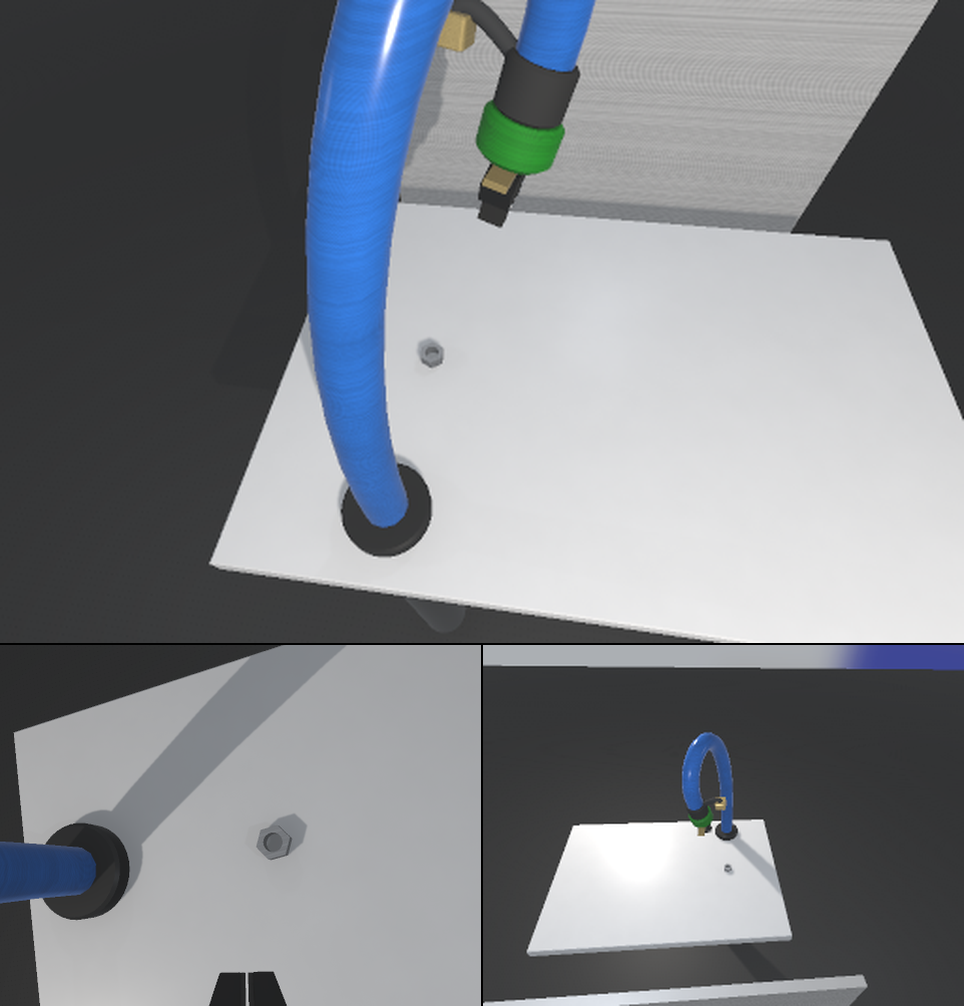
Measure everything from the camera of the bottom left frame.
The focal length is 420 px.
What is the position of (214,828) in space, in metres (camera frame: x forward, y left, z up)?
(0.374, 0.023, -0.002)

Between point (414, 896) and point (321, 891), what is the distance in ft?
0.235

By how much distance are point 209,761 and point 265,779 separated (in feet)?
0.184

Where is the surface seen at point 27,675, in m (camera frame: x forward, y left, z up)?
(1.417, 0.726, 0.511)

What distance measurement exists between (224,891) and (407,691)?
0.227 meters

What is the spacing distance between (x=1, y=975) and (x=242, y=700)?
133.5cm

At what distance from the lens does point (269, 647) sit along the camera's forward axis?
1.195 meters

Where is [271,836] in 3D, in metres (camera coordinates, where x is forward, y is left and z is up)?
(0.359, -0.026, -0.010)

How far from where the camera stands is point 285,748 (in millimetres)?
364

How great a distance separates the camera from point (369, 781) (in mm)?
343

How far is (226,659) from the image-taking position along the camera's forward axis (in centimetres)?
122.7

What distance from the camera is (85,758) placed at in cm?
41.8

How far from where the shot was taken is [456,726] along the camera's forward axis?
0.330 metres

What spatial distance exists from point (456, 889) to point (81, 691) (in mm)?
1329

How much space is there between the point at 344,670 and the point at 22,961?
1335mm

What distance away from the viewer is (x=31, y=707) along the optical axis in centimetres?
139.7

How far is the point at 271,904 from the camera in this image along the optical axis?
35.3cm

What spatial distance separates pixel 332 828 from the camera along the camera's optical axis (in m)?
0.346
